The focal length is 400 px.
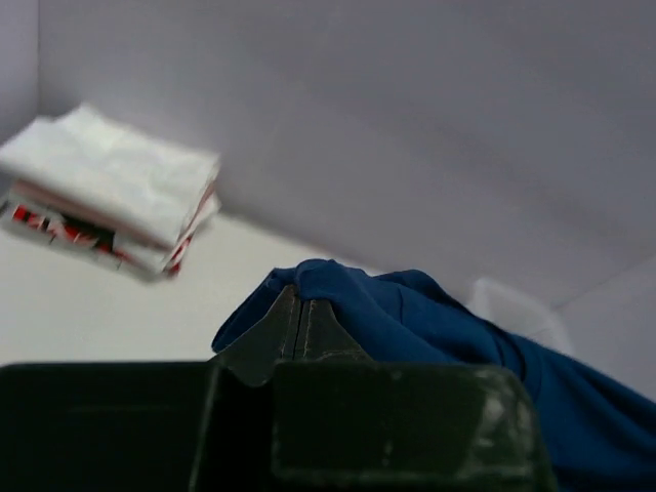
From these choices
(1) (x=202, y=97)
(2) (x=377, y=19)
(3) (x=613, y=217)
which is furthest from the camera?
(3) (x=613, y=217)

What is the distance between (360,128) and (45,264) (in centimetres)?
53.1

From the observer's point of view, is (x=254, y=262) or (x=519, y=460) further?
(x=254, y=262)

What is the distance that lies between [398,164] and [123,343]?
0.535m

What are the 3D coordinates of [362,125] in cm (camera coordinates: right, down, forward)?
(7.1, -20.9, 67.7)

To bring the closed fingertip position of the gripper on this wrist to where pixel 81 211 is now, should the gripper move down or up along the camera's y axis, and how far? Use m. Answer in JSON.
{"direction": "up", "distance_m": 0.072}

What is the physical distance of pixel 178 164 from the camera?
2.249ft

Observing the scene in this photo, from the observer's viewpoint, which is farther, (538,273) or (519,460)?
(538,273)

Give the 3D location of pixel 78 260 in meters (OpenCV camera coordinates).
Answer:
(-0.370, 0.017, 0.611)

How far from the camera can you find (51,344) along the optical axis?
52.7cm

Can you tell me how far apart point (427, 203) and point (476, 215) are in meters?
0.104

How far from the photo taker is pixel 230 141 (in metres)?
0.717

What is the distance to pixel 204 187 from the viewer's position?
0.687 meters

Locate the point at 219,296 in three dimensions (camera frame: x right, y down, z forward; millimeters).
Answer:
(-173, 81, 692)

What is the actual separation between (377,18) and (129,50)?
14.84 inches

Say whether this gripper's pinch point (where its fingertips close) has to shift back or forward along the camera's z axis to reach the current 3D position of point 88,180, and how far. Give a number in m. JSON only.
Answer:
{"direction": "forward", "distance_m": 0.417}

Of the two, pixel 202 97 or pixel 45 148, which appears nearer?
pixel 45 148

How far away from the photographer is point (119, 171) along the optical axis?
0.615 m

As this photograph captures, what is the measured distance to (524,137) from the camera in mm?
674

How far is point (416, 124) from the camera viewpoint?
26.37 inches

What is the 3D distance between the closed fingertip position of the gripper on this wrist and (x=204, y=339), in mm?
529

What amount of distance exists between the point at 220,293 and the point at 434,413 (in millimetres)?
691

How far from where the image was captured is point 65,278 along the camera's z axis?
0.587m

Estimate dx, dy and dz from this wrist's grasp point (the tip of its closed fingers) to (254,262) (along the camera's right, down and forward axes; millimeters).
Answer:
(-120, 8, 624)

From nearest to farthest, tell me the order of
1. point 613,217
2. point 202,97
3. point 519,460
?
point 519,460 < point 202,97 < point 613,217

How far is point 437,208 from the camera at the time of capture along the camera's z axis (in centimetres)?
79.6
